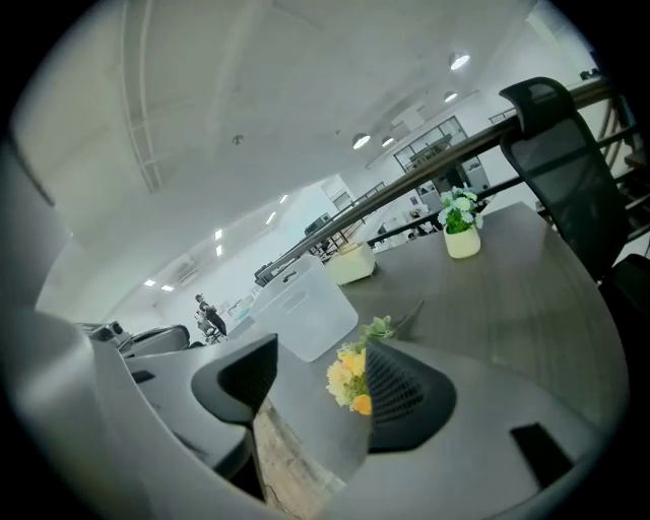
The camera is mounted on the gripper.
Query: What's the z-distance of the flowers at (349, 382) from the camera? Answer in inches. Tell me briefly.
Result: I'd say 8.7 in.
Query: What's the straight distance from the flowers at (349, 382) over to the spot at (241, 329)? Answer in inches. Tell me briefly.
Result: About 63.7 in, straight-line.
Query: I'm checking: the spot at (293, 161) further than 60 in from the camera?
Result: Yes
Query: What distance is there between the spot at (333, 337) and the spot at (293, 161)? Answer in inches. Tell me briefly.
Result: roughly 162.9 in
Query: What's the depth of the spot at (263, 303) in this frame? Answer in inches. Tell me briefly.
Result: Approximately 21.0 in.
Query: Could you tell me how far apart the spot at (229, 154) and the spot at (263, 303) really are? Answer in inches. Tell me briefly.
Result: My estimate is 125.1 in.
Query: Need depth of the spot at (333, 337) from the camera. Answer in inches. Tell me briefly.
Result: About 16.4 in.
